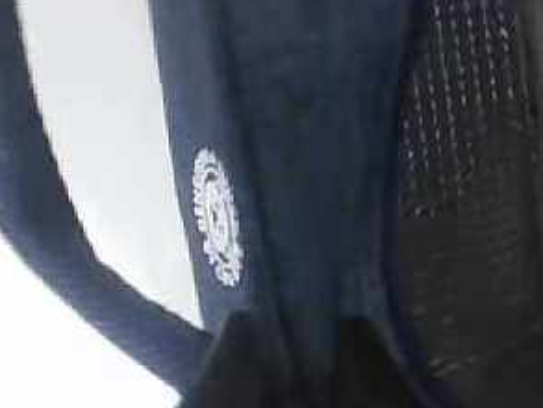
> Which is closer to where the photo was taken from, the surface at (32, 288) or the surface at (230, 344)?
surface at (230, 344)
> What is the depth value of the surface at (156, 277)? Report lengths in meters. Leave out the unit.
0.329
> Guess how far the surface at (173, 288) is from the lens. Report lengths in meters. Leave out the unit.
0.329
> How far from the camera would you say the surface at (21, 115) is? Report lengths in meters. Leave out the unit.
0.316
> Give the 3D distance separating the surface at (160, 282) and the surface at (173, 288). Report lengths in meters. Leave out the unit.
0.005
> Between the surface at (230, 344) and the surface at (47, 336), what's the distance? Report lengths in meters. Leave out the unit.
0.242
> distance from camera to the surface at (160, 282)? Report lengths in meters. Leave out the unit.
0.329
